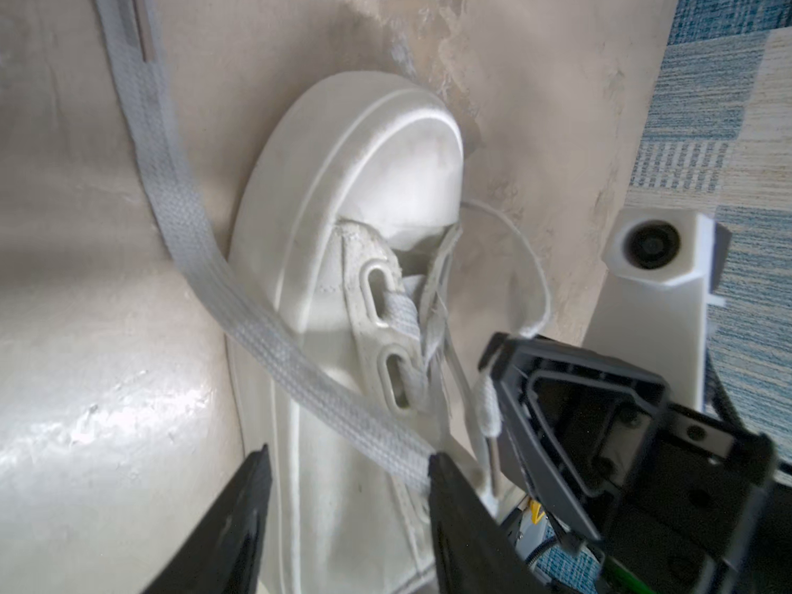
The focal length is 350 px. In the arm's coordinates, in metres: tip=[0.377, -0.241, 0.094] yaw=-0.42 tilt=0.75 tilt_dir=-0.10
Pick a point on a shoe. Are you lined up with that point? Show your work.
Shoe: pixel (345, 234)
Where the gripper would land, going straight down: (239, 379)
Offset right in the picture ≈ 0.027 m
Offset up in the picture ≈ 0.055 m
Picture right, in the arm's axes = (cos(yaw), sin(yaw)) = (cos(-0.42), sin(-0.42)) = (0.913, -0.408)
Picture up, in the arm's axes = (-sin(yaw), cos(yaw)) = (0.408, 0.913)
Move = offset right × picture right + offset up × picture up = 0.027 × (0.913, -0.408) + 0.055 × (0.408, 0.913) = (0.047, 0.039) m
New position = tip + move = (0.377, -0.241) + (0.047, 0.039) = (0.424, -0.202) m
Distance to move = √(0.047² + 0.039²) = 0.061 m
Lined up (within 0.02 m)? 0.061 ≥ 0.02, so no
